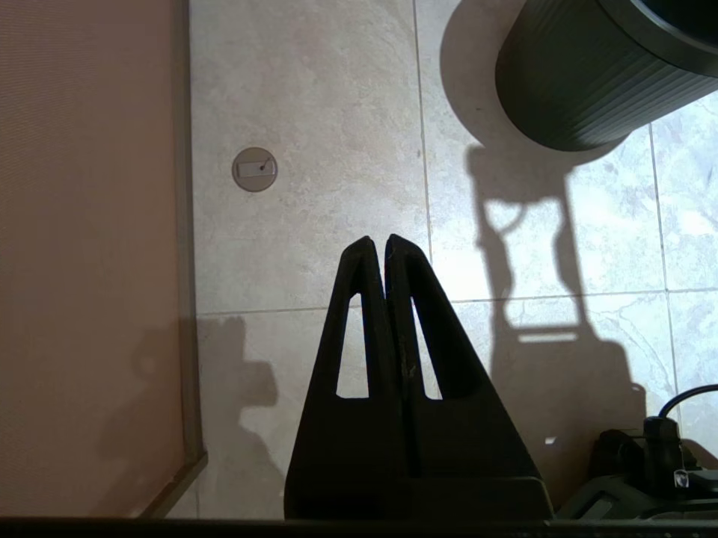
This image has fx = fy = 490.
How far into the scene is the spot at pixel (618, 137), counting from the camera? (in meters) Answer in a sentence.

From the viewpoint of this photo, the spot at pixel (618, 137) is 0.625 meters away.

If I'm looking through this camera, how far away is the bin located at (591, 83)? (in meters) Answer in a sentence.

The z-distance from the camera to the bin located at (591, 83) is 0.489 meters.

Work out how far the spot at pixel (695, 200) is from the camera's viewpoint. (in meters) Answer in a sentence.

From the lens, the spot at pixel (695, 200) is about 0.663 meters away.

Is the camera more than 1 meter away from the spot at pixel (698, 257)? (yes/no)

no

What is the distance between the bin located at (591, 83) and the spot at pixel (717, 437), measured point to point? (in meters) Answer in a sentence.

The direct distance between the bin located at (591, 83) and the spot at pixel (717, 437) works out to 0.480 meters.

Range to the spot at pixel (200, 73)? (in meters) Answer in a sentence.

The distance between the lens and the spot at pixel (200, 73) is 0.633 meters.

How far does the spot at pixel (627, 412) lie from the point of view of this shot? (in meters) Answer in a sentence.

Along the camera's viewing axis, the spot at pixel (627, 412) is 0.633 meters out.

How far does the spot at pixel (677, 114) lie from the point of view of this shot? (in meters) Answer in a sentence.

The distance between the lens and the spot at pixel (677, 114) is 0.675 meters.

